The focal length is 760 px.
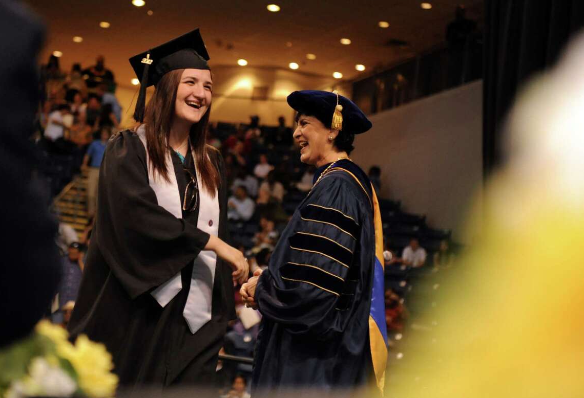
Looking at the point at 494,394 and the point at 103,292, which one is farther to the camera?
the point at 103,292

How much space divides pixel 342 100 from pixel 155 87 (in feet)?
2.69

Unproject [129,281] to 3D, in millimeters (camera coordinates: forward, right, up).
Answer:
(2938, -627, -317)

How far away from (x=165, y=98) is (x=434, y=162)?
42.8ft

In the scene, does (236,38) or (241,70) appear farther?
(241,70)

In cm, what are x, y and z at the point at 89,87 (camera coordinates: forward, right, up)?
(1622, -429, 238)

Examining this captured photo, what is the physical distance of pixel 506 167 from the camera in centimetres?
685

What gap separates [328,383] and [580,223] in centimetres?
204

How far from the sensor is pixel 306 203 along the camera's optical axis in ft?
10.3

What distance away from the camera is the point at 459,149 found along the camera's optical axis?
15.0 meters

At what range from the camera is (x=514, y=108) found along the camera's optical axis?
6760mm

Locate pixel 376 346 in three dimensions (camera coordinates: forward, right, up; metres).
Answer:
(3.12, 0.35, -0.60)

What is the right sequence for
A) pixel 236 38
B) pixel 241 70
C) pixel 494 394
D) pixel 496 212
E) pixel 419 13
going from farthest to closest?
pixel 241 70
pixel 236 38
pixel 419 13
pixel 496 212
pixel 494 394

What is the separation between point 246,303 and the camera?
3232mm

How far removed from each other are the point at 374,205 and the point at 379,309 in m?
0.45

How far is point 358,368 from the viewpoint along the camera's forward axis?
313 cm

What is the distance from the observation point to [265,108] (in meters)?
22.9

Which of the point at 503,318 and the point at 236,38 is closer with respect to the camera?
the point at 503,318

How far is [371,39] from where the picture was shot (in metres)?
17.4

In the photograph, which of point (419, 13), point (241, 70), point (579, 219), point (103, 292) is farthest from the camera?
point (241, 70)

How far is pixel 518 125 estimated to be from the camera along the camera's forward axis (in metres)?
6.74

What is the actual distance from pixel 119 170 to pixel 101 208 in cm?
19

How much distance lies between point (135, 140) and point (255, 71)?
19.2m
